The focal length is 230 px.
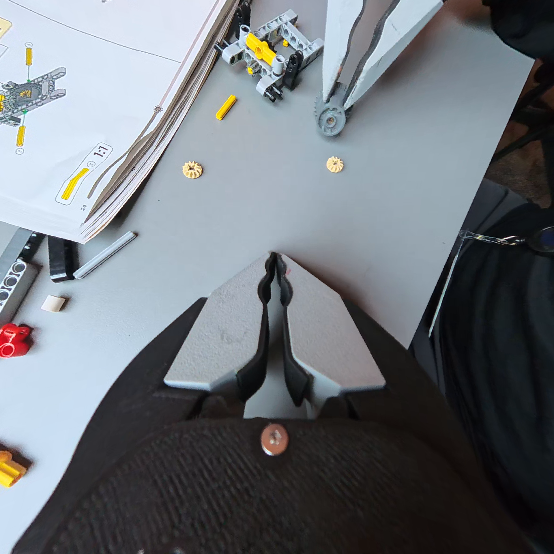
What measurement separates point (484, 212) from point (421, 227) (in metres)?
0.230

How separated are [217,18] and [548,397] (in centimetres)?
38.5

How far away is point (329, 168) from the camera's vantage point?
0.175m

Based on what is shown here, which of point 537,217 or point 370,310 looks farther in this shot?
point 537,217

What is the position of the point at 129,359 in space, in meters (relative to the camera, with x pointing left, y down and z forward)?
(0.082, 0.046, 0.130)

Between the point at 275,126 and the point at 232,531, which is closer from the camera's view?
the point at 232,531

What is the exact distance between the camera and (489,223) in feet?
1.018

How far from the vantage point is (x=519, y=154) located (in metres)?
1.142

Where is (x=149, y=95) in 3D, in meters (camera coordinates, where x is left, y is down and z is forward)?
(0.089, -0.126, 0.162)

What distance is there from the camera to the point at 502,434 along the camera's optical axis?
0.213m

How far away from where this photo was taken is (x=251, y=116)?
179mm

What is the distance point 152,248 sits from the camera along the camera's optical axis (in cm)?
14.6

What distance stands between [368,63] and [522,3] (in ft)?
0.762

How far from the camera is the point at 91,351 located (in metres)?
0.128

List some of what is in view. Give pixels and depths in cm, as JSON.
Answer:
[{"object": "grey axle", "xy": [105, 254], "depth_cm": 13.8}, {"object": "bare grey table", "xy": [299, 209], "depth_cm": 16.6}, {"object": "open instruction booklet", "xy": [90, 90], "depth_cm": 16.1}, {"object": "short yellow axle", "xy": [226, 107], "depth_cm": 17.3}]

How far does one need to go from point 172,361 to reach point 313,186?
14.9cm

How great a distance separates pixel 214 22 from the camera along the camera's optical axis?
6.81 inches

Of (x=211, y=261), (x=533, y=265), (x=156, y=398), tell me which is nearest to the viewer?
(x=156, y=398)
